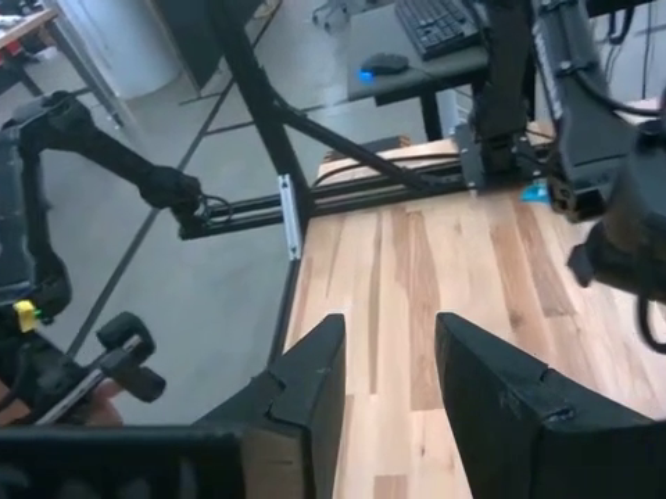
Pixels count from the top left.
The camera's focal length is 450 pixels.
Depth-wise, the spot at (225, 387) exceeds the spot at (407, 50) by 0.7 m.
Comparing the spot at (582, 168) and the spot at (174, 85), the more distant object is the spot at (174, 85).
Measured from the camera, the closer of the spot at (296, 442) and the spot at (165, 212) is the spot at (296, 442).
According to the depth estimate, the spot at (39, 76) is 4.3 m from the camera.
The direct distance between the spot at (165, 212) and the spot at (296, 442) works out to 3.1 m.
